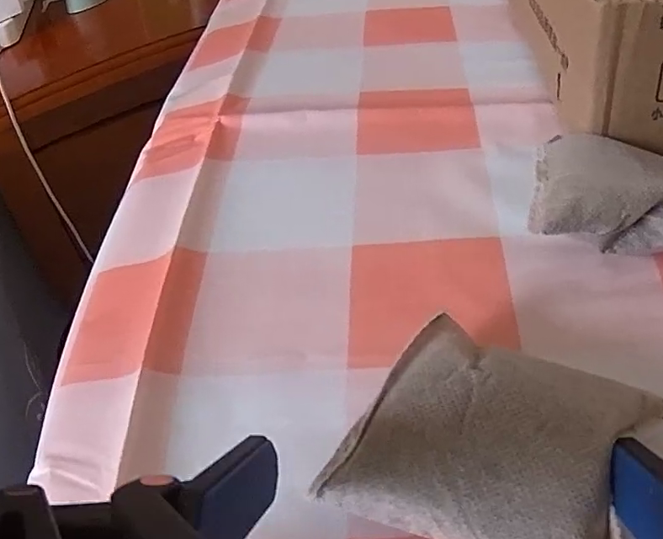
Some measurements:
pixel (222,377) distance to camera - 20 cm
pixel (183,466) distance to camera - 17 cm
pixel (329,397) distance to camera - 19 cm
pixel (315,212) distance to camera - 24 cm
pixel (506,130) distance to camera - 27 cm
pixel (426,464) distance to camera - 13 cm
